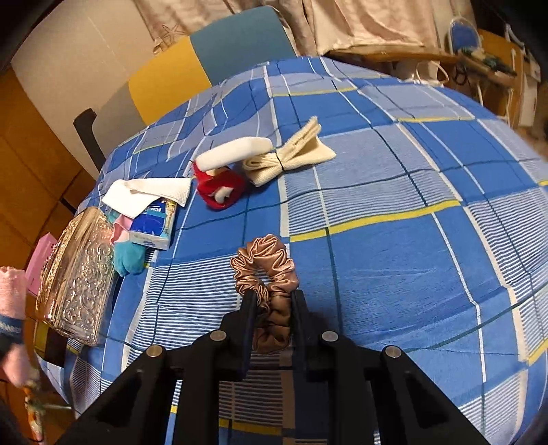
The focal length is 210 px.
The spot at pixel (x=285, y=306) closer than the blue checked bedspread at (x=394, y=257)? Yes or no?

Yes.

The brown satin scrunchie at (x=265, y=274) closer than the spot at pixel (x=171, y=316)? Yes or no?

Yes.

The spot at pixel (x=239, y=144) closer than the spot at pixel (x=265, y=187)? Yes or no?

Yes.

